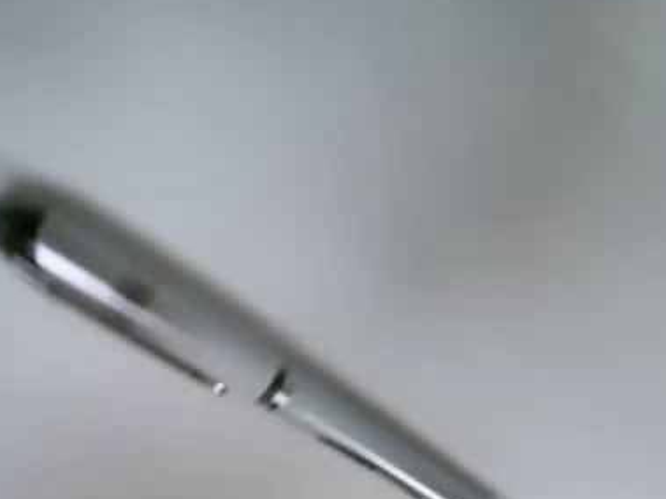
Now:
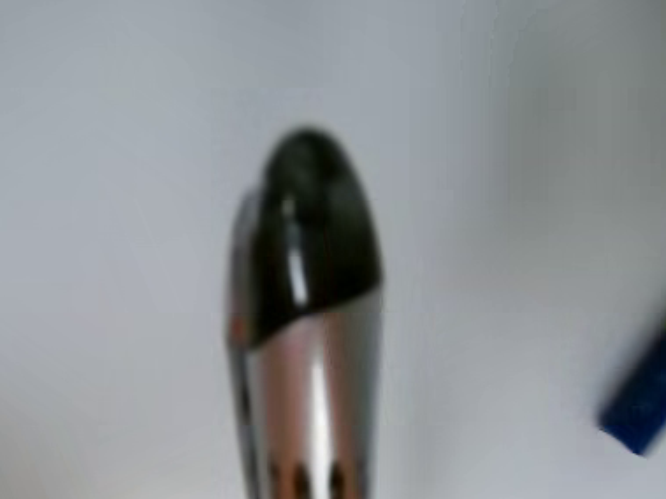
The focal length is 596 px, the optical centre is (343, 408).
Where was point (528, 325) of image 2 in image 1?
[656, 194]
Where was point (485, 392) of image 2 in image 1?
[637, 280]
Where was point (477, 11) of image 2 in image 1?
out of view
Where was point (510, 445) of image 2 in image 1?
out of view
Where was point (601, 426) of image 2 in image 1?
out of view
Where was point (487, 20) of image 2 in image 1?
out of view
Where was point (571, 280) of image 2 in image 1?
out of view
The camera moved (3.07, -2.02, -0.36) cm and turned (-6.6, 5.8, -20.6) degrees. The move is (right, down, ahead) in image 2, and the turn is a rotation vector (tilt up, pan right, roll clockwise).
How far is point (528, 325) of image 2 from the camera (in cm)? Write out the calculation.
Match in image 1: (656, 194)
Lens distortion: small
Corrected for the turn = (656, 194) rotated by (6.6, -5.8, 20.6) degrees = (659, 242)
Parallax in x = 659 − 528 = 131 px
Pixels from centre = 659 − 343 = 316 px
Depth = (focal length × move right − pixels from centre × move ahead) / parallax = (596 × 3.07 − 316 × (-0.36)) / 131 = (1829.72 − (-113.76)) / 131 = 1943.48 / 131 = 14.8 cm
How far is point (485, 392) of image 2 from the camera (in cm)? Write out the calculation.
Match in image 1: (637, 280)
Lens distortion: small
Corrected for the turn = (637, 280) rotated by (6.6, -5.8, 20.6) degrees = (609, 315)
Parallax in x = 609 − 485 = 124 px
Pixels from centre = 609 − 343 = 266 px
Depth = (focal length × move right − pixels from centre × move ahead) / parallax = (596 × 3.07 − 266 × (-0.36)) / 124 = (1829.72 − (-95.76)) / 124 = 1925.48 / 124 = 15.5 cm
